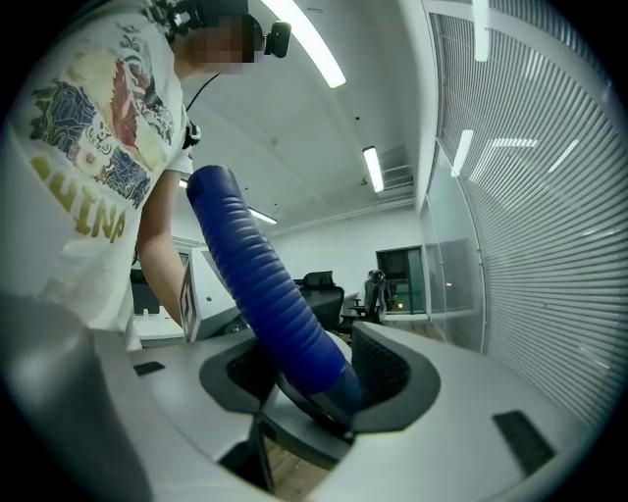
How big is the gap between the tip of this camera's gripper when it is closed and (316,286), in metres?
1.439

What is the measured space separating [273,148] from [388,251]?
3888 millimetres

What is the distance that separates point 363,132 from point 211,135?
3018 millimetres

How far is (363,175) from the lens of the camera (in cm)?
361.0

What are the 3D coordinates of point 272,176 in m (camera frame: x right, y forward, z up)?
(-1.162, 3.515, 1.925)

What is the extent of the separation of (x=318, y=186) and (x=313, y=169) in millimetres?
707

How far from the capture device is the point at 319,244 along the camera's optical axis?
193.38 inches

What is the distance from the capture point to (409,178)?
3.184 meters

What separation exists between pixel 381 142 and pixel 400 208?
1.941m

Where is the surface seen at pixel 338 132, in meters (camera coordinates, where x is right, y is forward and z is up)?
(0.412, 2.438, 2.327)

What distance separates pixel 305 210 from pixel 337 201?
1.190 metres

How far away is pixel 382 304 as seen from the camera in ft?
9.543

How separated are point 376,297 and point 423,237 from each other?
2601mm

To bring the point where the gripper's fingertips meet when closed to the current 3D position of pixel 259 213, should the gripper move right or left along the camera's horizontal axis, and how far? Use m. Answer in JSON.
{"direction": "left", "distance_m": 1.655}

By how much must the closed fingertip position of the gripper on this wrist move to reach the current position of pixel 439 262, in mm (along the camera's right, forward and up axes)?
(2267, 2175, -156)

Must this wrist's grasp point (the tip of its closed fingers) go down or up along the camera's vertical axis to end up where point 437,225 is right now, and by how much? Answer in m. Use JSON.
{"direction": "up", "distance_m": 0.478}

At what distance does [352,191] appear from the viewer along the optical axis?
4.310 meters

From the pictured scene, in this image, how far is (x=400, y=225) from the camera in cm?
380.5

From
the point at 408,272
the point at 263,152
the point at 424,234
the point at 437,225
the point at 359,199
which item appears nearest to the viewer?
the point at 437,225

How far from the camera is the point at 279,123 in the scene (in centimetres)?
215.0

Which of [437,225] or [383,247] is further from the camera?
[383,247]

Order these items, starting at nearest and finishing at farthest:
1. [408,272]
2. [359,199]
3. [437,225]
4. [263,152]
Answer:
[437,225], [263,152], [408,272], [359,199]

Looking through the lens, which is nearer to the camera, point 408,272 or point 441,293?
point 441,293

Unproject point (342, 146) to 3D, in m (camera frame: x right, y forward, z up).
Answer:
(0.556, 2.769, 2.250)

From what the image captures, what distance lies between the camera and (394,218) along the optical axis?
3.901 m

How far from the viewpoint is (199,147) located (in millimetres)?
2235

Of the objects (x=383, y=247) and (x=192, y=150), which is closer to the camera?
(x=192, y=150)
